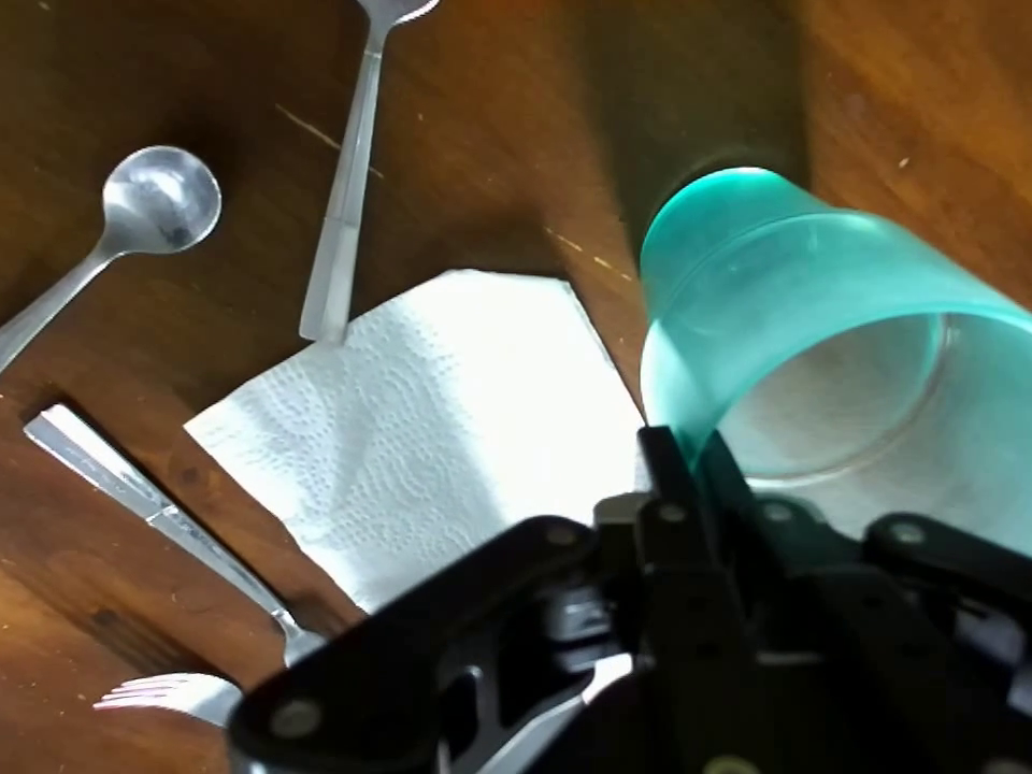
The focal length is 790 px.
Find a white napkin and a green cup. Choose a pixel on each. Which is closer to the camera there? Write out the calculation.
White napkin: pixel (448, 420), depth ≈ 30.3 cm
Green cup: pixel (814, 268), depth ≈ 16.2 cm
Depths: 16.2 < 30.3
Closer to the camera: green cup
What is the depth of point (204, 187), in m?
0.233
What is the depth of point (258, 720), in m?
0.083
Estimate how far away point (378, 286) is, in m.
0.273
